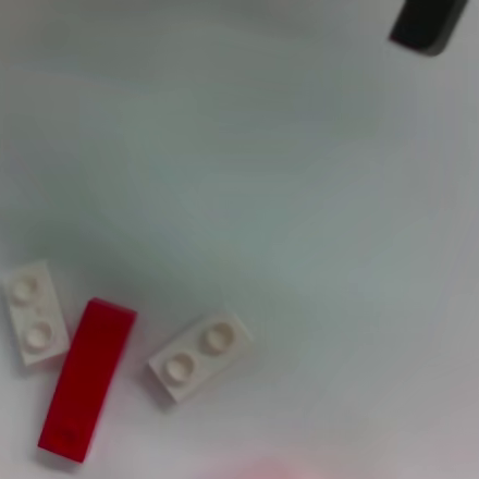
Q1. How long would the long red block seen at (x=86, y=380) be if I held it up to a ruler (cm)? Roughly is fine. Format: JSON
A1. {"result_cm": 5}

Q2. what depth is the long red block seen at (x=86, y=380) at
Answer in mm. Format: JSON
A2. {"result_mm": 202}

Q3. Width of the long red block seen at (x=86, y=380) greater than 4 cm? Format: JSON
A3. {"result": false}

